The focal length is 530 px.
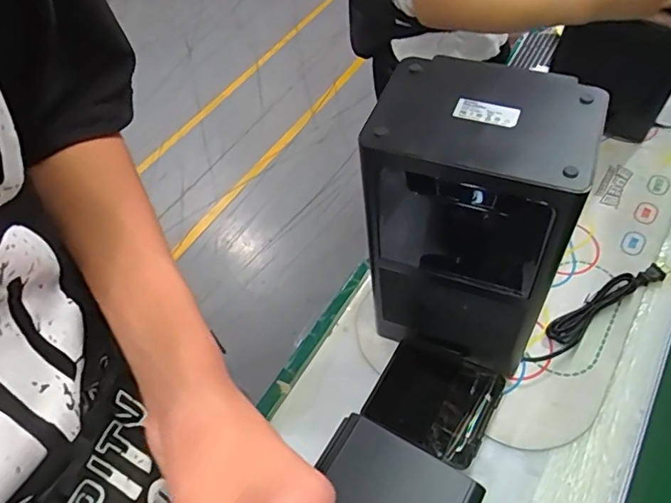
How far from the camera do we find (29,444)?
280mm

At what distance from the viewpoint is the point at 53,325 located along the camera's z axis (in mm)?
310

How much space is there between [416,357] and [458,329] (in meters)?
0.094

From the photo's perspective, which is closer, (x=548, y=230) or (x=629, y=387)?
(x=548, y=230)

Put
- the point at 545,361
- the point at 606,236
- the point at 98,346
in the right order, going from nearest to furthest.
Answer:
the point at 98,346, the point at 545,361, the point at 606,236

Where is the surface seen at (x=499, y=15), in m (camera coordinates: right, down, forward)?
(0.229, -0.329, 0.728)

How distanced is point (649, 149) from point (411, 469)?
28.17 inches

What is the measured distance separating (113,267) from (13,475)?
11.5 cm

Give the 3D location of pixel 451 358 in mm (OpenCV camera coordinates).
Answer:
(149, 137, 675)

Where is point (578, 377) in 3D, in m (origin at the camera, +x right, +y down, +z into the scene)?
(0.311, 0.162, 0.661)

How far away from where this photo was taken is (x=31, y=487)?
0.290m

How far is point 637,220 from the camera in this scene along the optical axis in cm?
78.6

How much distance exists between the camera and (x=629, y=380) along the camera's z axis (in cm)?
64.6

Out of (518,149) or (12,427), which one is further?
(518,149)

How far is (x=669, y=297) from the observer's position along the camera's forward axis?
709 mm

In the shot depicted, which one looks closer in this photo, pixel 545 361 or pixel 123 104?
pixel 123 104

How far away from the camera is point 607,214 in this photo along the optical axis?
80.6 centimetres

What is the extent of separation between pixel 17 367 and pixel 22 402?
0.018 m

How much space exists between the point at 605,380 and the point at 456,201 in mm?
367

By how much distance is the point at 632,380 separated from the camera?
2.120ft

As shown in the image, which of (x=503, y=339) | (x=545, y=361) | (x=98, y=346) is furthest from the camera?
(x=545, y=361)

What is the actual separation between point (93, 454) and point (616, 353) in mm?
609

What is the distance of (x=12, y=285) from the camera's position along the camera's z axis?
0.272m
